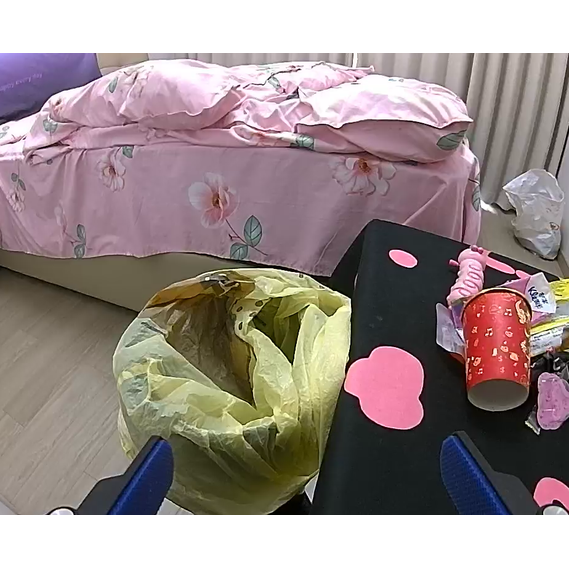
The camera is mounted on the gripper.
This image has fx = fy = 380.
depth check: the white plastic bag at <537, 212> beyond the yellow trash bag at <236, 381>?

Yes.

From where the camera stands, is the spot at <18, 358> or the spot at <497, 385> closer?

The spot at <497, 385>.

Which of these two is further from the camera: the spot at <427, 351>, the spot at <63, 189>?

The spot at <63, 189>.

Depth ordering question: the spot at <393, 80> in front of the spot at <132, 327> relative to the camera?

No.

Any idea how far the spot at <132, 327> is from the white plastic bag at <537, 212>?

~1873 mm.

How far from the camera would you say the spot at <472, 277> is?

~404 mm.

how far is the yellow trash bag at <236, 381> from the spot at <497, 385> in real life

~251 mm.

